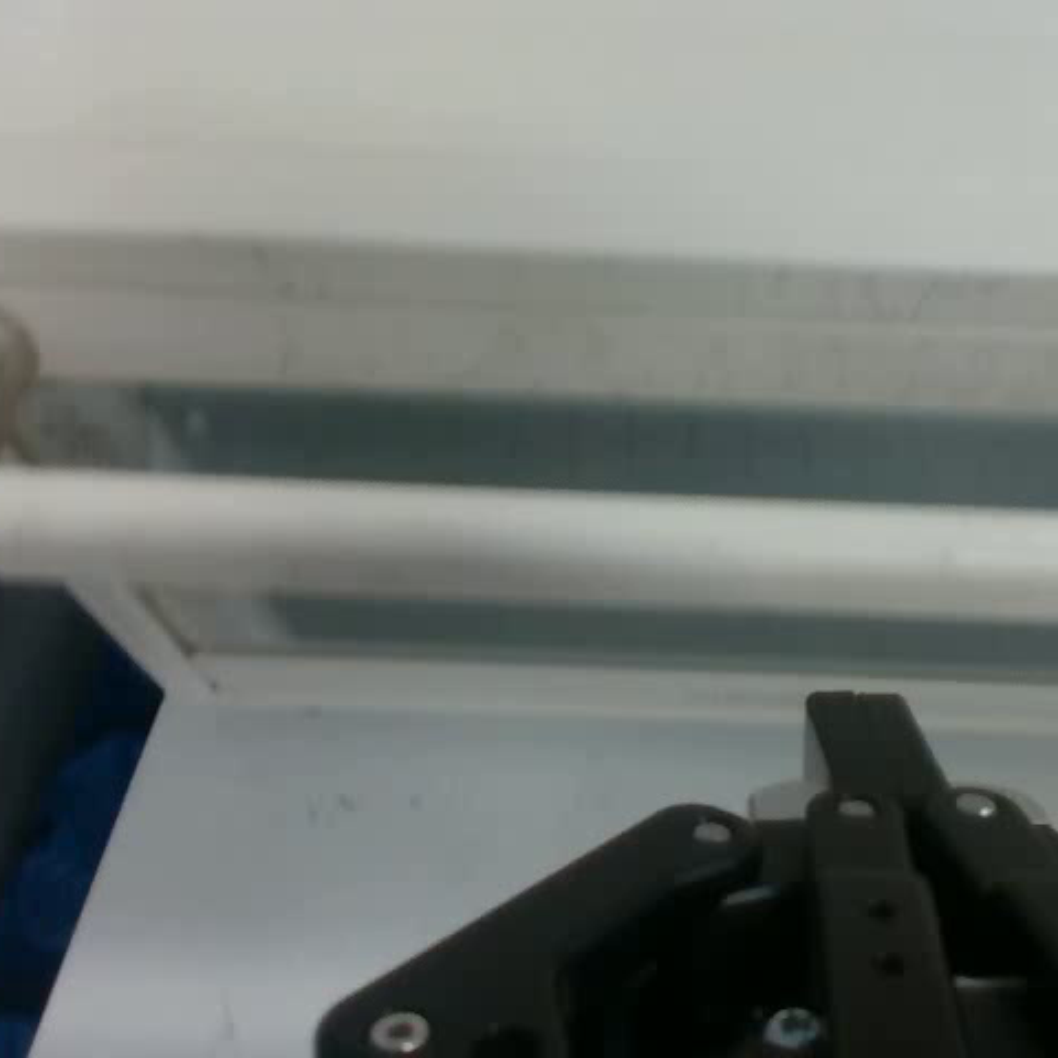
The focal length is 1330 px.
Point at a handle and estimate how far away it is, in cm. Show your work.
Position in the image: (662, 547)
Opposite edges: (654, 606), (658, 496)
Span in pixels = sqrt((658 - 654)^2 + (606 - 496)^2) = 110 px
Actual span: about 2.1 cm
Depth = focal length * actual span / span in pixels = 1330 * 2.1 / 110 = 25.4 cm
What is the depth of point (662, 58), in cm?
27.4
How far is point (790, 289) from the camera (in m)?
0.261
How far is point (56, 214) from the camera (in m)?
0.255
